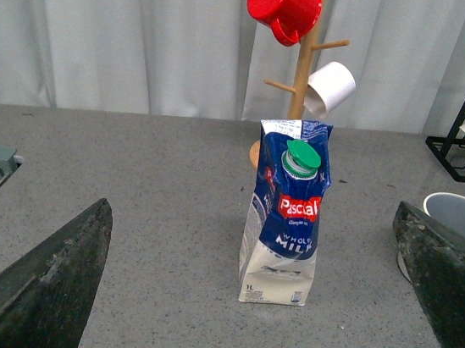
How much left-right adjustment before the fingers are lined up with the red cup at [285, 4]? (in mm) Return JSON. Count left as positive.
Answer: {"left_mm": -69}
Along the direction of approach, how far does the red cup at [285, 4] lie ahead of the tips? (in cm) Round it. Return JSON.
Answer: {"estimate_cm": 35}
